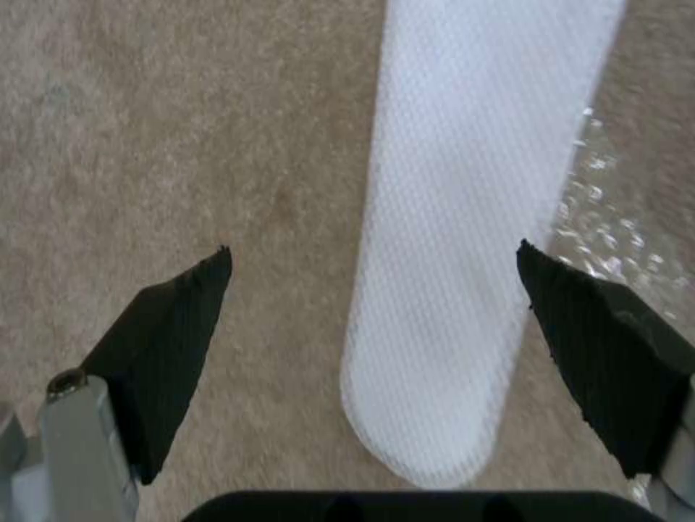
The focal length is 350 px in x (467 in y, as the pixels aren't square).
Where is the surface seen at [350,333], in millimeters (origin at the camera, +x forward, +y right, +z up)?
(210, 1, -31)

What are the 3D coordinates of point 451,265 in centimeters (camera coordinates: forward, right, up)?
(18.4, 5.4, -0.1)

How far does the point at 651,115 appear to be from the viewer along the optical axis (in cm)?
16.9

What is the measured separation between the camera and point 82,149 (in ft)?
0.85

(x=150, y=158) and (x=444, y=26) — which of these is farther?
(x=150, y=158)

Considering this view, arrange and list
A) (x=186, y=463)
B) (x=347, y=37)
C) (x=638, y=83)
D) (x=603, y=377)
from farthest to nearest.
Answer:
(x=186, y=463), (x=347, y=37), (x=638, y=83), (x=603, y=377)

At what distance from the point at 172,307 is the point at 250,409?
0.15m

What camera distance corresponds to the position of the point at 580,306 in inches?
3.67

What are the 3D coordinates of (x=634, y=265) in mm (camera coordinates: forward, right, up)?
(170, 139, 0)

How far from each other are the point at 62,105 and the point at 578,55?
1.117ft

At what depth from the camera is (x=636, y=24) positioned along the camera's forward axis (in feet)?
0.56

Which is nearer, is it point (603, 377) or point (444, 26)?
point (603, 377)

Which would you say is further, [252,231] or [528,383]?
[252,231]

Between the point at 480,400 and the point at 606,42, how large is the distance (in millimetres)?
146

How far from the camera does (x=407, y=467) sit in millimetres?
196

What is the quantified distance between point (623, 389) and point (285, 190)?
0.604ft

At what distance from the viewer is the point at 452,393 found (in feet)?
0.61

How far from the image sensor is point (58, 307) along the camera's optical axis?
0.27 m

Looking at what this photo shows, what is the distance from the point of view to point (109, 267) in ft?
0.84

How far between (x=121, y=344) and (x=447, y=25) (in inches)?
7.11

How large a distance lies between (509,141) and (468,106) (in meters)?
0.02

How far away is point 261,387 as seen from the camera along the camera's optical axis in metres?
0.23

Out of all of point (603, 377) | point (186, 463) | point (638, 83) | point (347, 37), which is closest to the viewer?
point (603, 377)
